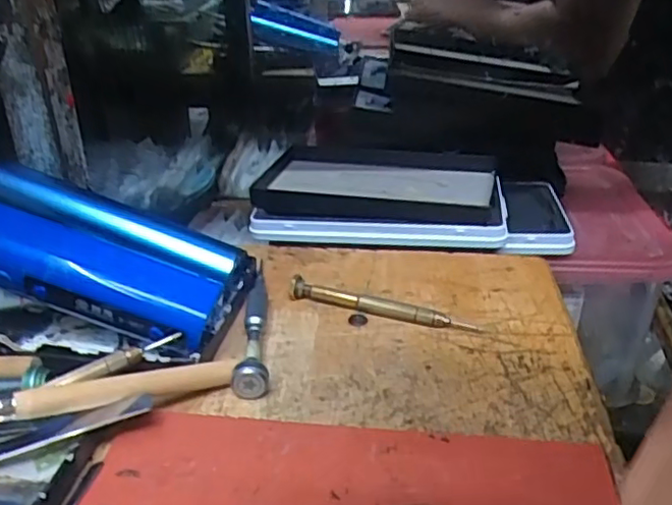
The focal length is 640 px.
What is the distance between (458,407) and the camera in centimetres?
29.6

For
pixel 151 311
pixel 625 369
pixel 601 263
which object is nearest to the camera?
pixel 151 311

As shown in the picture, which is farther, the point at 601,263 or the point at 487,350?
the point at 601,263

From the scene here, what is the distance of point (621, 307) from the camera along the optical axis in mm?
488

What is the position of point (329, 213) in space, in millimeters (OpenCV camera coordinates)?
(-5, -28, 458)

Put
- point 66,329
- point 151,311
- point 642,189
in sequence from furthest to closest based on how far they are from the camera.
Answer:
point 642,189 → point 66,329 → point 151,311

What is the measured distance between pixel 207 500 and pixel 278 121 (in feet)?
2.056

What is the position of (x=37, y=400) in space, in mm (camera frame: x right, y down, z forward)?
(-118, 58, 254)

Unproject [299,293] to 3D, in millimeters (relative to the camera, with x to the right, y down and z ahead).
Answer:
(-21, 24, 373)

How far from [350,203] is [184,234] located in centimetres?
12.7

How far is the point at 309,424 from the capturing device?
284 millimetres

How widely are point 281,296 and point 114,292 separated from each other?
10.3 centimetres

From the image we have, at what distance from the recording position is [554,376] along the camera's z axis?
31.4 cm

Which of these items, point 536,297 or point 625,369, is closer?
point 536,297

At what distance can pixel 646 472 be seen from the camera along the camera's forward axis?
0.197 meters

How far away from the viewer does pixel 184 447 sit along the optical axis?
27.0 cm

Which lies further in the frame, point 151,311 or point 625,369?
point 625,369

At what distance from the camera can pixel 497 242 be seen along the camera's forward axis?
0.434 metres

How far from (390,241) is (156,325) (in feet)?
0.631

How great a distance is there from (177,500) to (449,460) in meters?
0.108

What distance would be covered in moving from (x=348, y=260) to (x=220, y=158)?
41.4 centimetres

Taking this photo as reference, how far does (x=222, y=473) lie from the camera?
257mm

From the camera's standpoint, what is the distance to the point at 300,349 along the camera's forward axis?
33.6 cm
